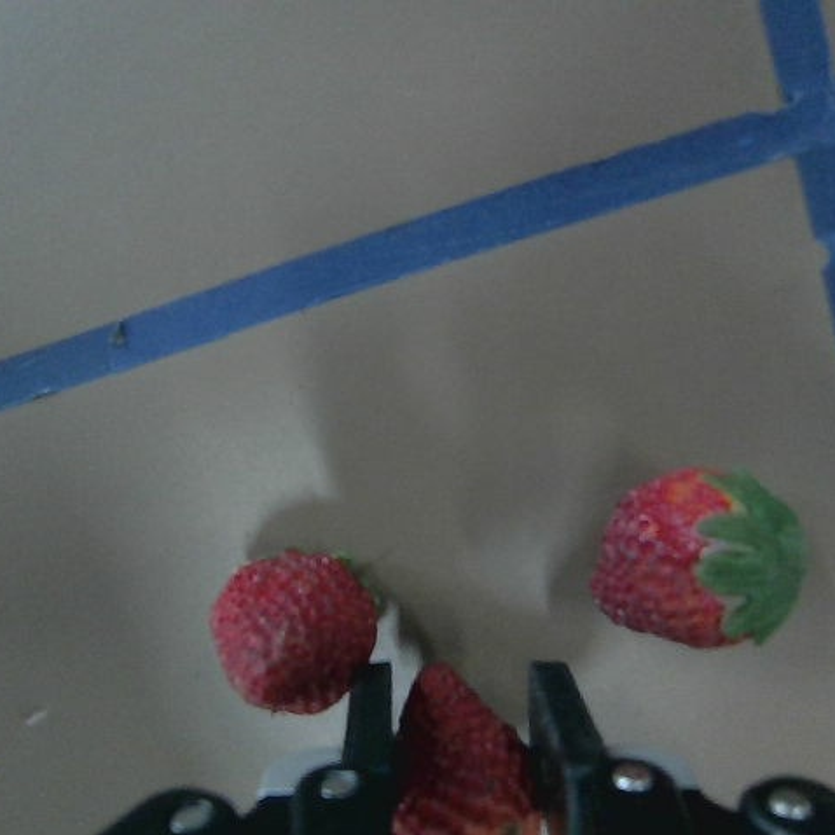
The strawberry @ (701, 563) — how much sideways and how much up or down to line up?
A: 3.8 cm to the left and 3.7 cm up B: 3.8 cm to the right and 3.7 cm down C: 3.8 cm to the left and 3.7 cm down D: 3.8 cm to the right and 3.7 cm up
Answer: D
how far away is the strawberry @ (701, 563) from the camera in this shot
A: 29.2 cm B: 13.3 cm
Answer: B
